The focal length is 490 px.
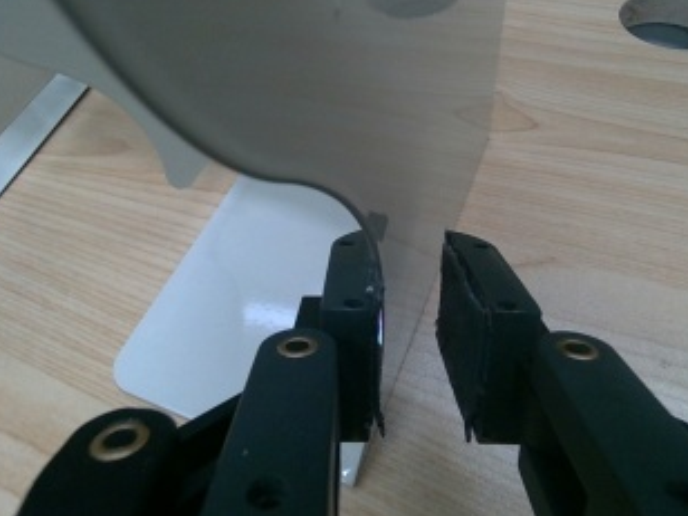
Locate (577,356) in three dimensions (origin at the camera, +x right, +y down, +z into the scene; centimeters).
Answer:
(3.3, 1.4, 6.6)

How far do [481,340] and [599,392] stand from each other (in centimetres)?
1.9

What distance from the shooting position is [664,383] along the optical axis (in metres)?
0.127

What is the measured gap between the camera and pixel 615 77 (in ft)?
0.646

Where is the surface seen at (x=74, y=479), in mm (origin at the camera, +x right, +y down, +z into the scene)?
(-28, 23, 52)

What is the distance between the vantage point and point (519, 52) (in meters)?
0.214

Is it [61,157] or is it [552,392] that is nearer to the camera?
[552,392]

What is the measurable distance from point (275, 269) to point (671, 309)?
124mm

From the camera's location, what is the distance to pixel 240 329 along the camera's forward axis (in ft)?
0.516

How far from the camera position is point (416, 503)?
0.120 metres

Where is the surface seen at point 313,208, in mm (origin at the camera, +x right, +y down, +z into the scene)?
(-11, -18, 180)

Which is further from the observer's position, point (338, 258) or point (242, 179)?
point (242, 179)

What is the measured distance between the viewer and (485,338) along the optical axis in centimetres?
7.3

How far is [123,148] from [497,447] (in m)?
0.191

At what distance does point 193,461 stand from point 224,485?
1.9cm

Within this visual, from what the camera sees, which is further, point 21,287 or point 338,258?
point 21,287

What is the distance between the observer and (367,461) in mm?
128

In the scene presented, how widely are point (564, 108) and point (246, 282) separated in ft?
0.465

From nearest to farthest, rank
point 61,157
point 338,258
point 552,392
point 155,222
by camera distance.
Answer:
point 552,392, point 338,258, point 155,222, point 61,157

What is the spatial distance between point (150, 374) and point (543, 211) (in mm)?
140

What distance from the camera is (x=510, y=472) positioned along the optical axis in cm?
12.0

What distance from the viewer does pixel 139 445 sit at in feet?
0.186

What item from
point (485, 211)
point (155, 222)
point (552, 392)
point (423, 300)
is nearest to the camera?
point (552, 392)
